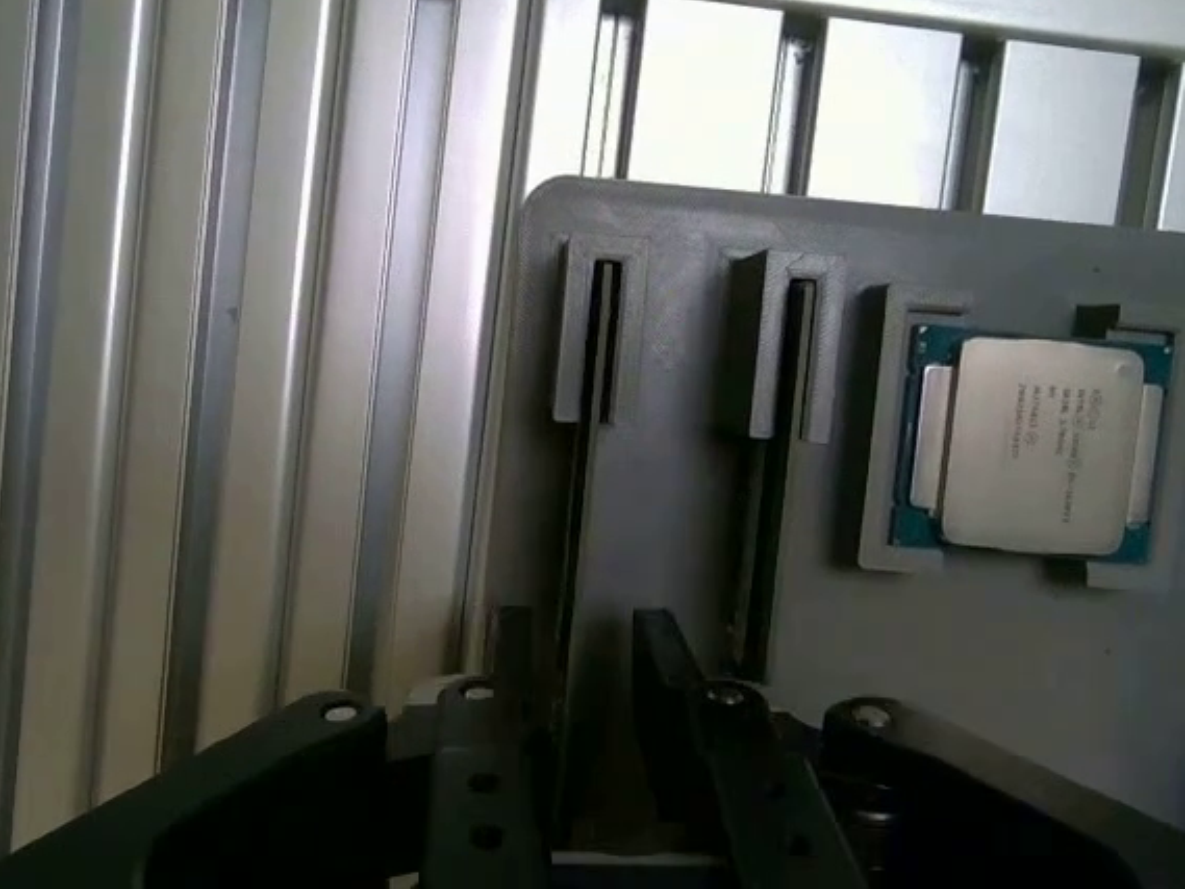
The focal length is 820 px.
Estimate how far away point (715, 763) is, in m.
0.091
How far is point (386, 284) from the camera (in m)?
0.181
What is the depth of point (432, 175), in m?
0.181
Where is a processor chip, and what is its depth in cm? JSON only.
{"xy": [1044, 429], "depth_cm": 16.0}
